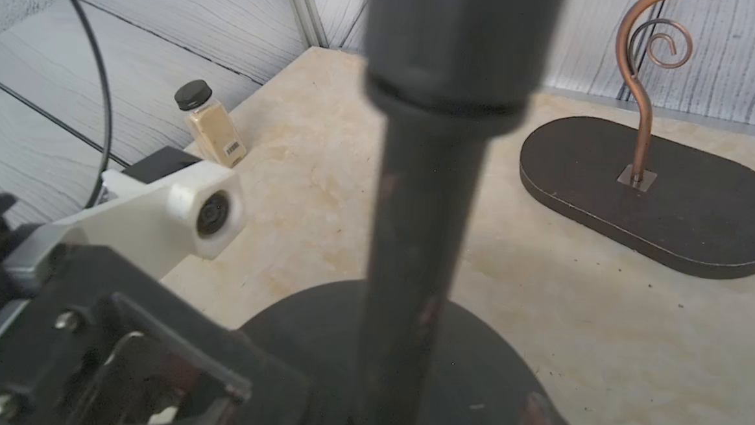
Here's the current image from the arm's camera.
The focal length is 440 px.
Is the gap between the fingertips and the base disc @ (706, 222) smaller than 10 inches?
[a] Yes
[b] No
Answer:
[b]
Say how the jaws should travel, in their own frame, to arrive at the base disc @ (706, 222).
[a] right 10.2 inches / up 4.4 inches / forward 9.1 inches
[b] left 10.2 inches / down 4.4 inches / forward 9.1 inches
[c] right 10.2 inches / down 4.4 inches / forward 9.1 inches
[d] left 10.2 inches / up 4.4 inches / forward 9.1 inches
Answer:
[c]
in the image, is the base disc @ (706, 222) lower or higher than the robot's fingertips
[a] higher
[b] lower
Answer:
[a]
